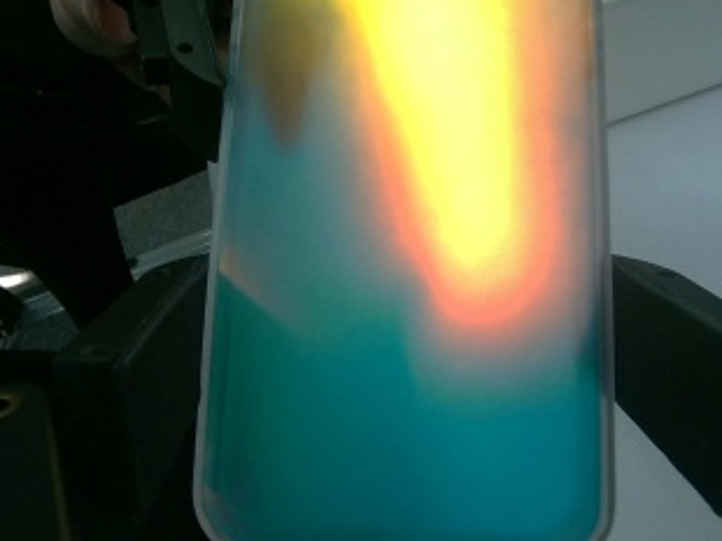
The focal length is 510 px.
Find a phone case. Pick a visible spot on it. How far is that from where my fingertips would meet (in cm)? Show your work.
Where the fingertips would meet: at (397, 290), depth ≈ 11.2 cm
Phone case: at (404, 411), depth ≈ 7.9 cm
Ahead = object depth − fingertip depth = 7.9 − 11.2 = -3.3 cm
Right of the fingertips ≈ -0.2 cm
Down from the fingertips ≈ 1.7 cm
Straight-line distance = √(ahead² + right² + down²) = √((-3.3)² + (-0.2)² + 1.7²) = 3.7 cm
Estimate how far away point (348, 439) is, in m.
0.08
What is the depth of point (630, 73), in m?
0.32
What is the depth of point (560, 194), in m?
0.08
